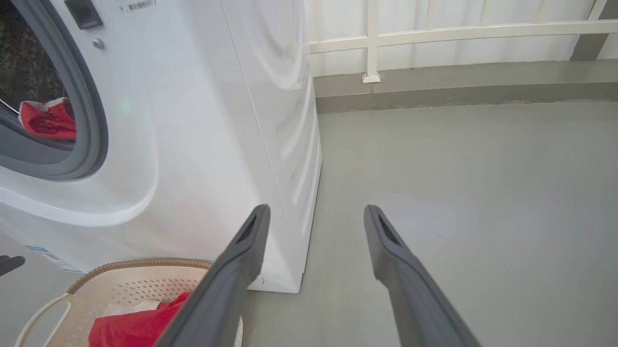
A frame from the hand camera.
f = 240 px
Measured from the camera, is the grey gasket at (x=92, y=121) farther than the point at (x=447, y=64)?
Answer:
No
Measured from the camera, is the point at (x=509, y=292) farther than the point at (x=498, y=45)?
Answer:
No
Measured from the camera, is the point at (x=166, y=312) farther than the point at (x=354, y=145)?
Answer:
No
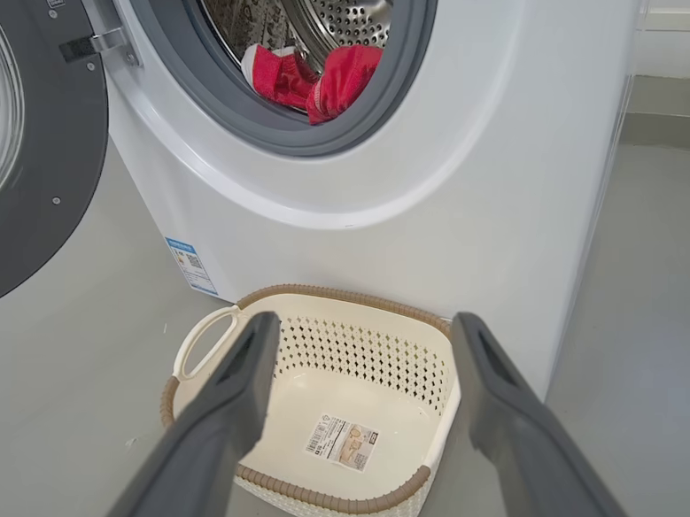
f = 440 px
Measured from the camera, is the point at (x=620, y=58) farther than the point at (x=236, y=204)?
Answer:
No
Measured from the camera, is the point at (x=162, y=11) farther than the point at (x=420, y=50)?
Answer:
Yes
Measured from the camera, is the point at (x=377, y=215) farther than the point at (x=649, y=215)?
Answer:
No
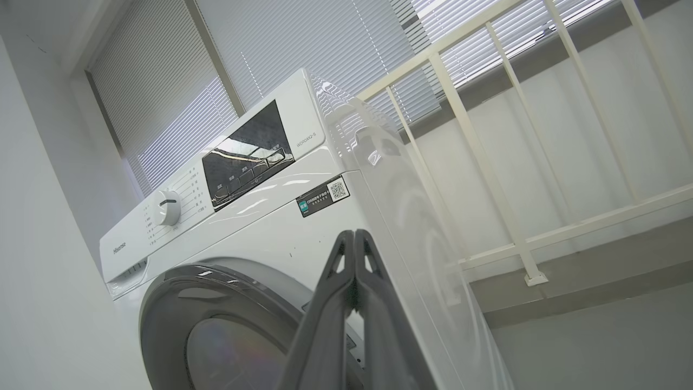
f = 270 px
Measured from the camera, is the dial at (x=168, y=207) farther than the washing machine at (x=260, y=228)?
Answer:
Yes
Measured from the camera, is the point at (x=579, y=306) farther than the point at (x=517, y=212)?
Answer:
No
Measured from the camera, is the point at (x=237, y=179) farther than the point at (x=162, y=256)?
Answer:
No
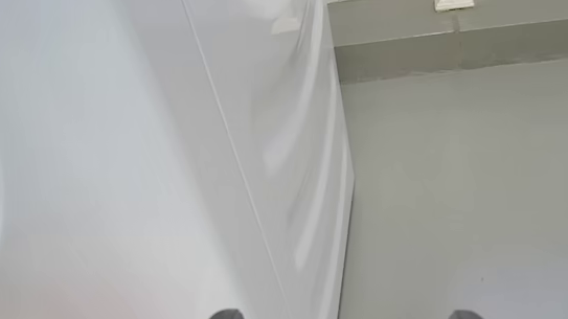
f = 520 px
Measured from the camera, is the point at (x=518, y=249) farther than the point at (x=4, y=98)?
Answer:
Yes
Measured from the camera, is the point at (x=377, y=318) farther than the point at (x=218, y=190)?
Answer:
Yes
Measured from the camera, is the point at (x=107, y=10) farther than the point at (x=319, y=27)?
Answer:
No
